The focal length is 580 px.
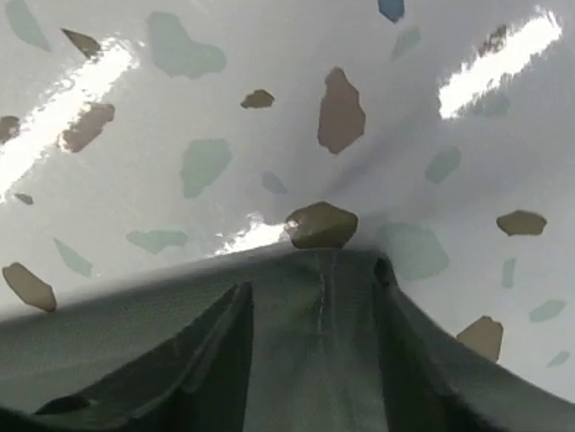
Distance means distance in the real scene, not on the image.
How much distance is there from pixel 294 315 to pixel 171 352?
91 millimetres

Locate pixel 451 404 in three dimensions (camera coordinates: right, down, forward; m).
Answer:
(0.021, 0.024, 0.072)

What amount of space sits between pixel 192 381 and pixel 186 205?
0.303ft

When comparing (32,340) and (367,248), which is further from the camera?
(32,340)

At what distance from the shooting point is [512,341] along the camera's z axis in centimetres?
17.9

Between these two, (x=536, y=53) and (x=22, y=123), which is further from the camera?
(x=22, y=123)

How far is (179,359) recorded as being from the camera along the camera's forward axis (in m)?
0.09

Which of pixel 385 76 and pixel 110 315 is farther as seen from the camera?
pixel 110 315

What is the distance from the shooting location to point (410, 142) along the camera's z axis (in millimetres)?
156

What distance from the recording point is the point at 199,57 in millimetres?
153

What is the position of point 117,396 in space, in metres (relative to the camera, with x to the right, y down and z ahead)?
(-0.023, 0.024, 0.079)

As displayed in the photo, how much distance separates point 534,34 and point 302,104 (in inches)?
2.42

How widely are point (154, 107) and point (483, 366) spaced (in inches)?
4.39

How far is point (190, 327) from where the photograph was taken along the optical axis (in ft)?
0.37

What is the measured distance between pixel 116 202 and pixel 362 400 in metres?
0.10

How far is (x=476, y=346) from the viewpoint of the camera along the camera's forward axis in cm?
18.1

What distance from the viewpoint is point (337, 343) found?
0.616 feet

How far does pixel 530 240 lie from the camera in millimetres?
164

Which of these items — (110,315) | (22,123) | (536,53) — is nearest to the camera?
(536,53)

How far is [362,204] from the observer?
0.17m

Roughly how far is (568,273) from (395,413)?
8.6cm

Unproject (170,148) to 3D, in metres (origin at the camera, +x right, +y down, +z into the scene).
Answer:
(-0.033, -0.019, 0.165)

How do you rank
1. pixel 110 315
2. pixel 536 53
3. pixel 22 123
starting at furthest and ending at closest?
pixel 110 315
pixel 22 123
pixel 536 53
